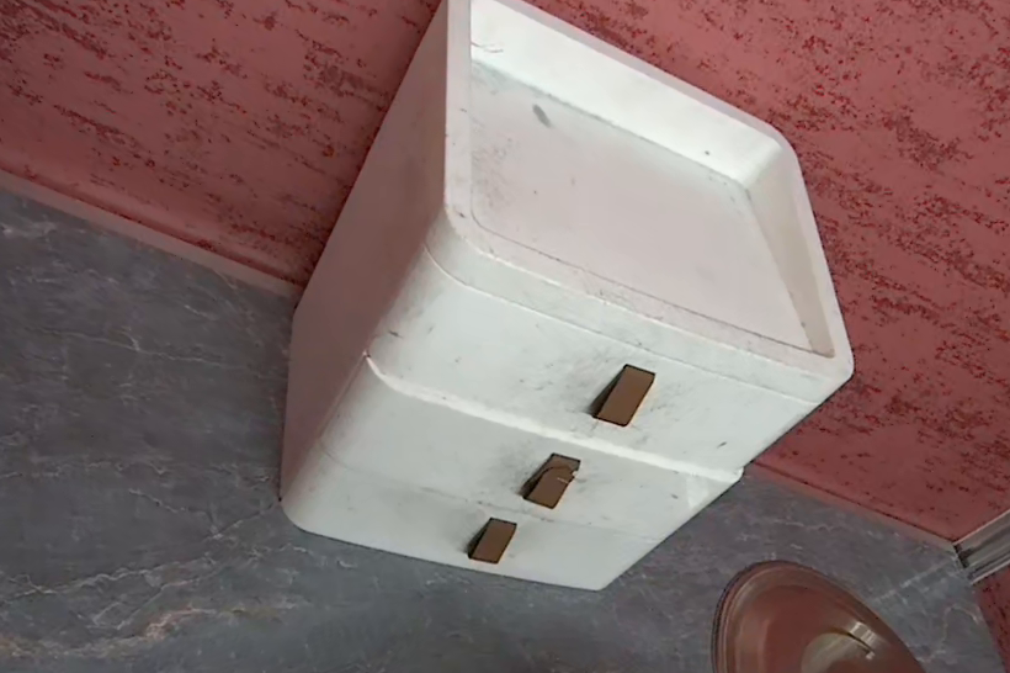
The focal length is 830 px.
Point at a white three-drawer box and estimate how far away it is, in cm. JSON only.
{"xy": [572, 329], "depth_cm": 42.5}
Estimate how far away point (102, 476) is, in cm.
50.8
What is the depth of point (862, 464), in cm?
85.9
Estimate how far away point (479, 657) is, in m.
0.557
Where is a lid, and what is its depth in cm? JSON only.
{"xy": [818, 668], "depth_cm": 68.2}
